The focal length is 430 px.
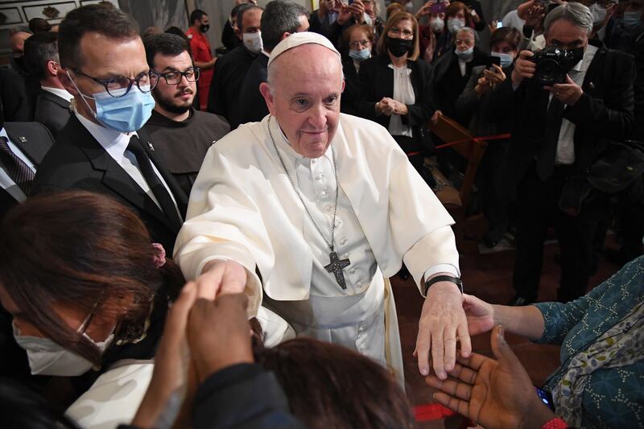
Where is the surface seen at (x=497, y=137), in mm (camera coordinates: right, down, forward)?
(1727, -762, 4234)

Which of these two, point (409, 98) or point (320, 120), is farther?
point (409, 98)

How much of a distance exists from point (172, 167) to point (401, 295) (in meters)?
2.43

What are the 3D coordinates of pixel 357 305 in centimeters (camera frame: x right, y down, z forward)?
(16, 43, 201)

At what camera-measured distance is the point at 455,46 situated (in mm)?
4910

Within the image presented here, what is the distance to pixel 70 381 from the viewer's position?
1.53 m

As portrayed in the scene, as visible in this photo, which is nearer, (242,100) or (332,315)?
(332,315)

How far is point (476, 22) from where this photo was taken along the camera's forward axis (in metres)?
6.32

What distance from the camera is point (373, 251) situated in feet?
6.39

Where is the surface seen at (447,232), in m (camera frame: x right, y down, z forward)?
(0.52, 0.07, 1.76)

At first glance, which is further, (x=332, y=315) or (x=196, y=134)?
(x=196, y=134)

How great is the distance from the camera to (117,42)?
189 centimetres

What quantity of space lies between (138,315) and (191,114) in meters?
1.82

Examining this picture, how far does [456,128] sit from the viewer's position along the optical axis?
4.34 metres

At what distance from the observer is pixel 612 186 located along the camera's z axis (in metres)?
2.87

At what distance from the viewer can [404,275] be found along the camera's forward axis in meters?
4.25

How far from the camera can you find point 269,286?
178cm

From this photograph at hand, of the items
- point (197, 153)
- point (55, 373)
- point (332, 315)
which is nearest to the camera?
point (55, 373)

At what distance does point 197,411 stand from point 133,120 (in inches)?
65.3

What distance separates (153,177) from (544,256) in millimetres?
3988

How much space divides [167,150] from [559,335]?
2241 mm

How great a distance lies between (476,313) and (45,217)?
59.9 inches

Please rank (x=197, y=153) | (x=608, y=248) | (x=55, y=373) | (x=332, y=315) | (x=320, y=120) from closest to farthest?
(x=55, y=373)
(x=320, y=120)
(x=332, y=315)
(x=197, y=153)
(x=608, y=248)
